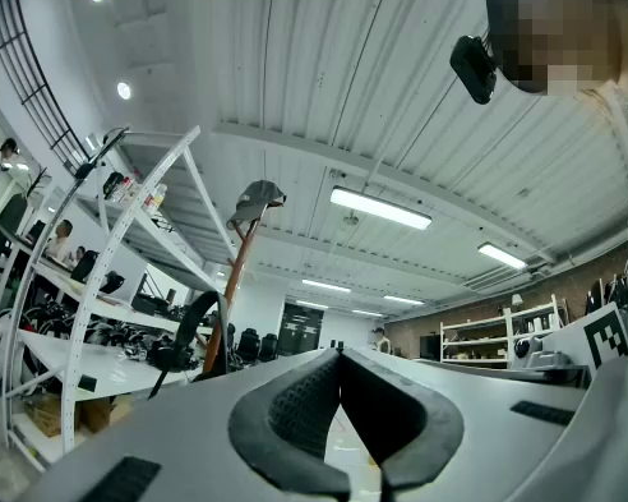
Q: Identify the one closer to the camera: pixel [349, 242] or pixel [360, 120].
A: Pixel [360, 120].
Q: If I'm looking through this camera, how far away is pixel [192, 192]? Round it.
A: 4 feet.
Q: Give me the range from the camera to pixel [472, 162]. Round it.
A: 5 feet.
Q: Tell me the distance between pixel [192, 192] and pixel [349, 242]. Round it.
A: 9 feet.
